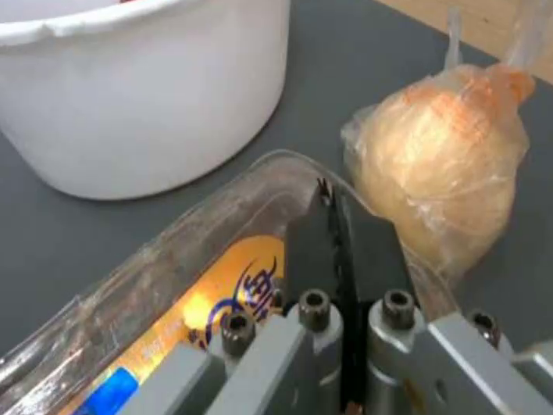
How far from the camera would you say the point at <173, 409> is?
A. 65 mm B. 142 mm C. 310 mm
A
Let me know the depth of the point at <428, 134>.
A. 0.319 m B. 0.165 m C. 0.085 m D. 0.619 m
B
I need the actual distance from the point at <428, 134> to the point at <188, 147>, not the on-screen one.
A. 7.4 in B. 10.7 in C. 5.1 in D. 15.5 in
C
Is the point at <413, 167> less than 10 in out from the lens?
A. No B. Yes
B
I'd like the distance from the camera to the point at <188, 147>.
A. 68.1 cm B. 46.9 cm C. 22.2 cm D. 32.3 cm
C
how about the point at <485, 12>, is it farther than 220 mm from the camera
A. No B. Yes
B
